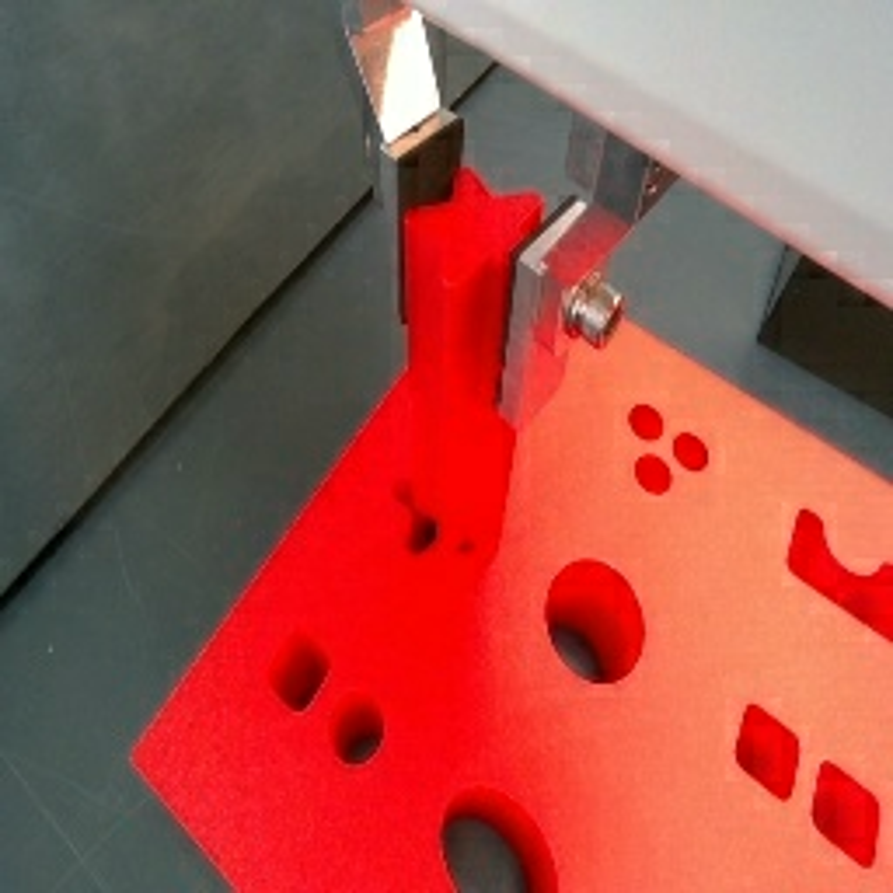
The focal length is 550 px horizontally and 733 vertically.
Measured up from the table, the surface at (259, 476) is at 0 mm.
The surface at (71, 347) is 43 mm above the table.
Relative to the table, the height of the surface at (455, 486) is 96 mm.
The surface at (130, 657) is 0 mm above the table.
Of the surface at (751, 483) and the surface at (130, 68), the surface at (751, 483) is lower.
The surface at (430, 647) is 49 mm above the table.
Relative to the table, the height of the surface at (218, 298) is 22 mm.
